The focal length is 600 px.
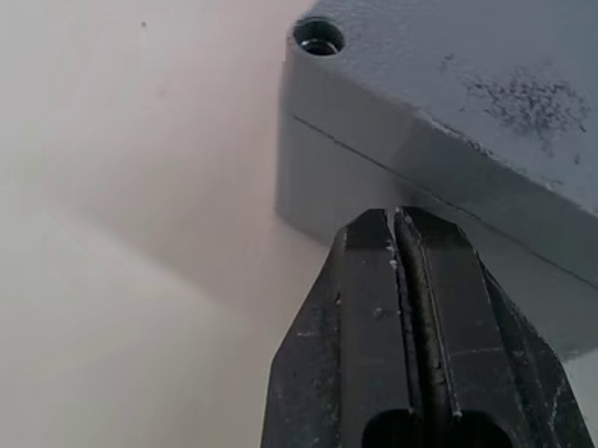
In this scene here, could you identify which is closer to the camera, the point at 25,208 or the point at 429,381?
the point at 429,381

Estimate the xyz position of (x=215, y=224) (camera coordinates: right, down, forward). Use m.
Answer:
(-0.018, 0.000, 0.132)

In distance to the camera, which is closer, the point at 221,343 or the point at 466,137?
the point at 466,137

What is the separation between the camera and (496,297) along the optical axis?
0.246 feet

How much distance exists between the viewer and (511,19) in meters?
0.091

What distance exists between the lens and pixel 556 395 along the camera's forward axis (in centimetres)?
6.1

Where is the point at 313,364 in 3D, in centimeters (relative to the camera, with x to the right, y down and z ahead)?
(0.2, 1.5, 6.4)

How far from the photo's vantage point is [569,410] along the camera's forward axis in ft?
0.197

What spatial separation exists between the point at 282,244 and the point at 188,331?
26 millimetres

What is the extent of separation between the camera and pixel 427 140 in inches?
3.29

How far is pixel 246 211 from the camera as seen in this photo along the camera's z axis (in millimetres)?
134

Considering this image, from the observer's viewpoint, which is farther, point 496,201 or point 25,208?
point 25,208

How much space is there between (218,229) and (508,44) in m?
0.072

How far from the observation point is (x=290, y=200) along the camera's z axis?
119 millimetres

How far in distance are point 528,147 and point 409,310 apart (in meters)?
0.028

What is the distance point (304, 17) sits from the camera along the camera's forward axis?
8.6 cm

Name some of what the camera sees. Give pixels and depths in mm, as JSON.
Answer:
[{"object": "lid", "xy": [577, 61], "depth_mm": 88}]
